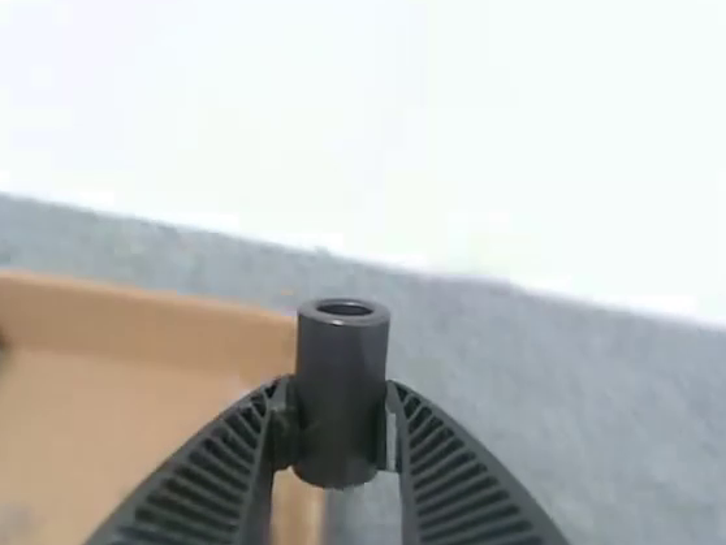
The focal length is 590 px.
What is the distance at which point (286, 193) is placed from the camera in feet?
1.296

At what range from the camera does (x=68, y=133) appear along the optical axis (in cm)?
37.2

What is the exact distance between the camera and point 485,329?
0.364 m

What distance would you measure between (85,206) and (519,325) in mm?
299

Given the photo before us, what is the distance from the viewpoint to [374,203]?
0.398 meters

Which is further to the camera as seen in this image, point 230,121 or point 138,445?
point 230,121

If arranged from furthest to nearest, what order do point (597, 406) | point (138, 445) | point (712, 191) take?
point (712, 191), point (597, 406), point (138, 445)

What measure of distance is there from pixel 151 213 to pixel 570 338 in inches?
11.43

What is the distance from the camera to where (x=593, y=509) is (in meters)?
0.266

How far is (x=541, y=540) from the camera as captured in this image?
0.255 feet

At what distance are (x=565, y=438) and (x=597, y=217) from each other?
16.8 cm

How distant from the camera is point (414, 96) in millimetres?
356

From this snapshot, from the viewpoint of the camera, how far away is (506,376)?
33.2 cm

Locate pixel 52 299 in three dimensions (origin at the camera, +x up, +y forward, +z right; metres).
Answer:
(-0.012, 0.270, -0.140)

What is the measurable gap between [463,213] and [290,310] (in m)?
0.138

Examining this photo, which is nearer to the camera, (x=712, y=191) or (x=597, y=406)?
(x=597, y=406)

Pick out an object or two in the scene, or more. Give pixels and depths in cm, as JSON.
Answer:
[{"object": "dark sleeve", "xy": [344, 366], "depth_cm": 11.2}]

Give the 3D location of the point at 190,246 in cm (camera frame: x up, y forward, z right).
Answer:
(1.7, 38.6, -11.3)
